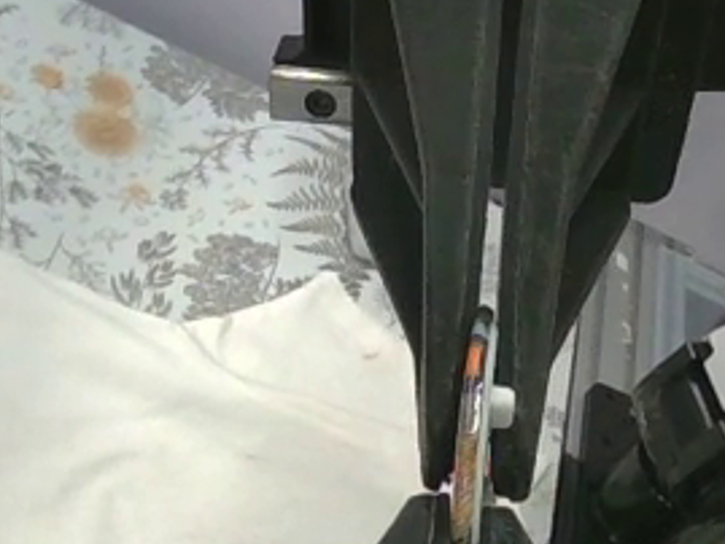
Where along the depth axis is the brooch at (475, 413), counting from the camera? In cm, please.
That's 13.6 cm.
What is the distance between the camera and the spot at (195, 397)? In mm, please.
Somewhere near 590 mm.
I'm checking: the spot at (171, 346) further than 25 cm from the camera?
Yes
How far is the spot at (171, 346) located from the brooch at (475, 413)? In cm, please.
48.9 cm
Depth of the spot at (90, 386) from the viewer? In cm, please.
I'd estimate 57.4 cm.
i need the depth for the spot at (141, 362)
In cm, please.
That's 59.4 cm.
